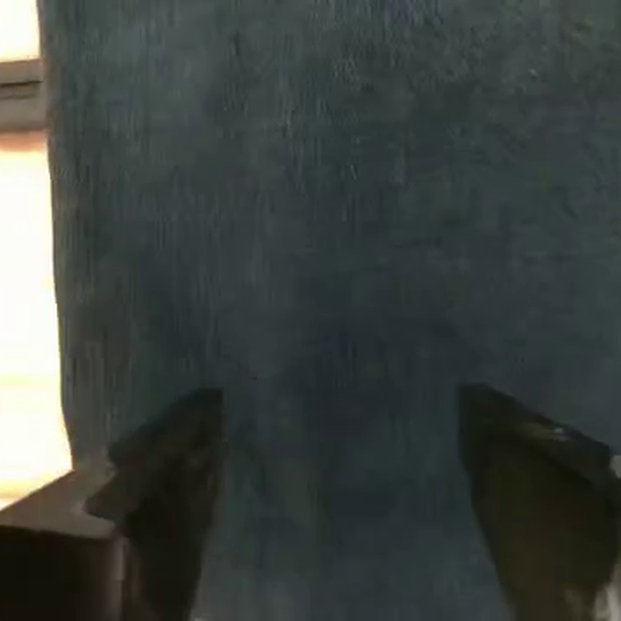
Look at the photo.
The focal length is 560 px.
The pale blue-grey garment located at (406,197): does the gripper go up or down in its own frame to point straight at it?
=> Shift up.
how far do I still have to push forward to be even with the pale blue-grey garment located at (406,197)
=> Estimated 2.7 cm.
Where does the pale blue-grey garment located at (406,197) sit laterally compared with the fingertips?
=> Approximately 1.6 cm to the right.
